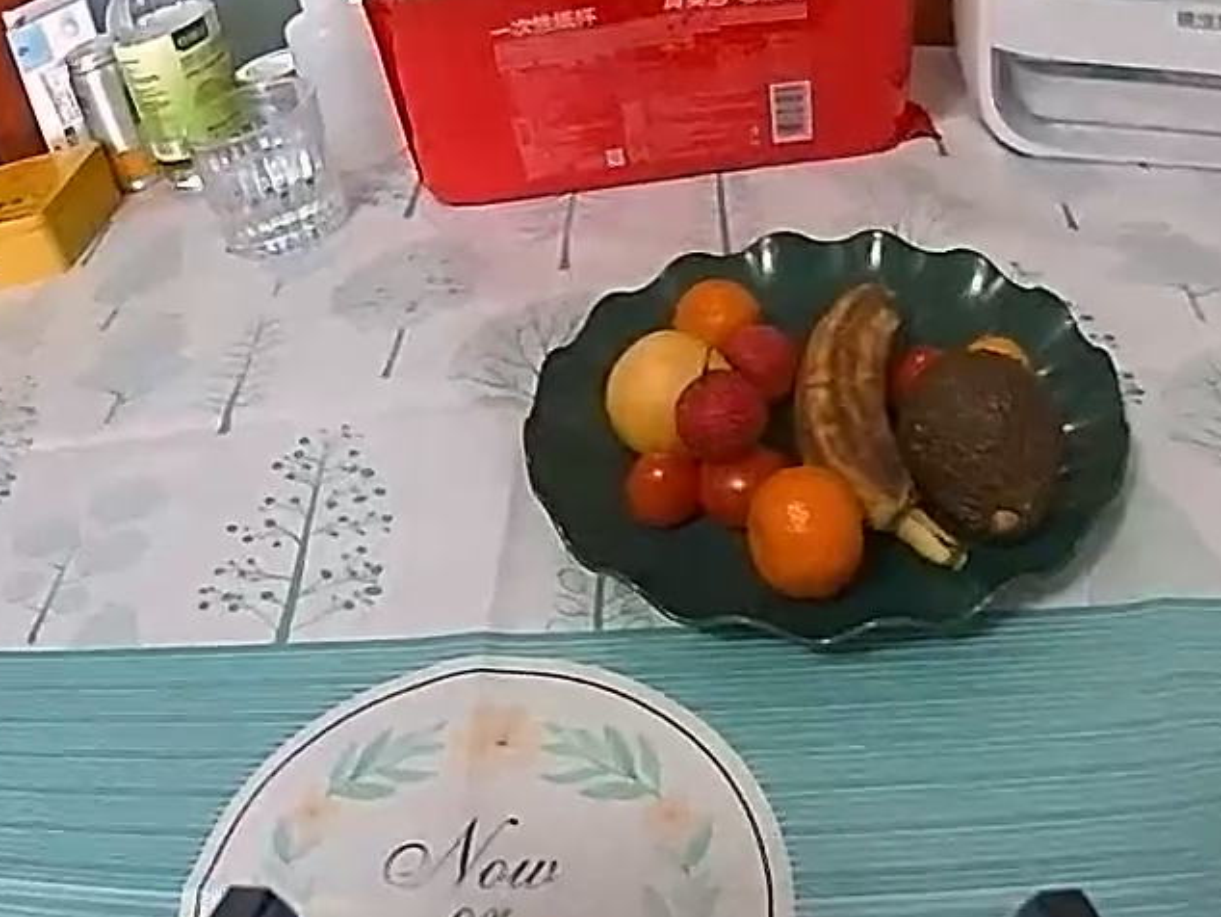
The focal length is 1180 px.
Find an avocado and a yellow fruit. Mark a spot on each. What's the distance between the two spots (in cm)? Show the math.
Avocado: pixel (979, 447), depth ≈ 40.1 cm
Yellow fruit: pixel (655, 390), depth ≈ 45.0 cm
Offset across the image ≈ 11.7 cm
Depth offset = 45.0 - 40.1 = 4.9 cm
Total distance = sqrt(offset across the image^2 + depth offset^2) = sqrt(11.7^2 + 4.9^2) = 12.7 cm
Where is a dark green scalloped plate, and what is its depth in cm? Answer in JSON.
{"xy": [1085, 415], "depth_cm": 44.8}
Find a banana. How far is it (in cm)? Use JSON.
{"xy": [848, 415], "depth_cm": 43.0}
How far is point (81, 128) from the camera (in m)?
0.753
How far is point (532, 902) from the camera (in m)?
0.362
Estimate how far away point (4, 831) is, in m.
0.402
